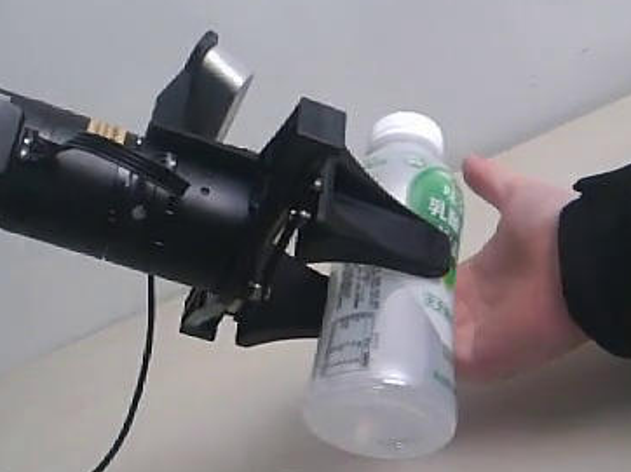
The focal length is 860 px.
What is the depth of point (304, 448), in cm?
55.2
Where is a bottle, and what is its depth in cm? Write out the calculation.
Pixel: (387, 342)
Edges: (329, 283), (451, 287)
Size in the image = sqrt((451 - 329)^2 + (287 - 283)^2) = 122 px
Actual size: about 5.4 cm
Distance from the camera = focal length * actual size / size in the image = 860 * 5.4 / 122 = 38.1 cm
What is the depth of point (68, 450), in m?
0.776
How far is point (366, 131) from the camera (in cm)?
72.2
